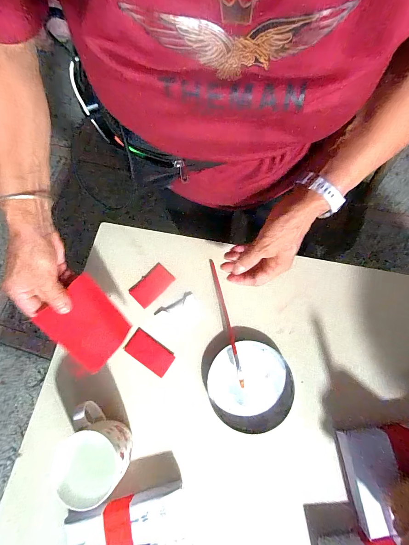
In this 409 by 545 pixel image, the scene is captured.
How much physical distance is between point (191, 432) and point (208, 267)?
0.26m

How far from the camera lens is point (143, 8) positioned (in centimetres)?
18.3

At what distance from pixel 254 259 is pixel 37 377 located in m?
1.11

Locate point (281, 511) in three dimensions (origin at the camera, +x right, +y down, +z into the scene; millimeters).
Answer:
(105, 325, 350)

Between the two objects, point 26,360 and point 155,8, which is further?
point 26,360

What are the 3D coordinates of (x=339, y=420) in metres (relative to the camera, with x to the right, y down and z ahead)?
(0.194, 0.212, 0.369)

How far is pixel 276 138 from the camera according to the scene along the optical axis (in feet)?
0.86

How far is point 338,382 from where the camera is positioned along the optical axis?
15.28 inches

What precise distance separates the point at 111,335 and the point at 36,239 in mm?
161

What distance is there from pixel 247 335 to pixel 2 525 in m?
0.43

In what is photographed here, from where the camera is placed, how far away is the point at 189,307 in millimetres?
436

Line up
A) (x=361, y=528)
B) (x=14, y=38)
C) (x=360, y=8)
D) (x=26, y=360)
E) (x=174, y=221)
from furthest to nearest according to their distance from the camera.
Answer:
(x=26, y=360) → (x=174, y=221) → (x=361, y=528) → (x=14, y=38) → (x=360, y=8)

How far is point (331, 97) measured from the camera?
0.21 m

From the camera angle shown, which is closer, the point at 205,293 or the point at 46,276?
the point at 46,276

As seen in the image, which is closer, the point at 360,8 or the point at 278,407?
the point at 360,8

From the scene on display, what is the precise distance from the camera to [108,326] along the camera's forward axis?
0.38 meters

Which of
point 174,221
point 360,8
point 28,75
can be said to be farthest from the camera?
point 174,221

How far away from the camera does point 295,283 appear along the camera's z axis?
0.42 meters

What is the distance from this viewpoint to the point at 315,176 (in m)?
0.31

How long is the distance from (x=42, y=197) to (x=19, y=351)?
101.8cm

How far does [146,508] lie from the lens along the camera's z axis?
0.33m

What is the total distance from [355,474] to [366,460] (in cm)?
2.3

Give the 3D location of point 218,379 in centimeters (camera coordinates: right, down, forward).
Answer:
(2.2, 16.6, 40.0)
